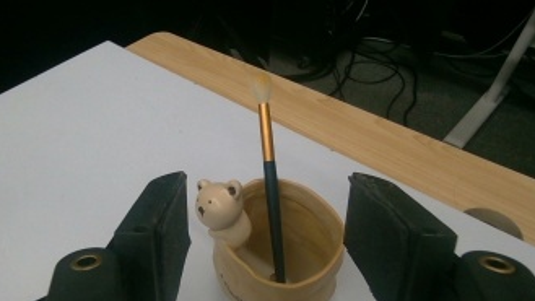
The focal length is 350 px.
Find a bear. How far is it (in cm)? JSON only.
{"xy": [221, 215], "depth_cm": 18.9}
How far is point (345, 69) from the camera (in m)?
1.684
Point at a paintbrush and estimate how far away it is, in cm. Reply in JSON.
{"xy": [274, 210], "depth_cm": 21.5}
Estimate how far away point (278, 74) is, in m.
1.688
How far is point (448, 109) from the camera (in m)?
1.438
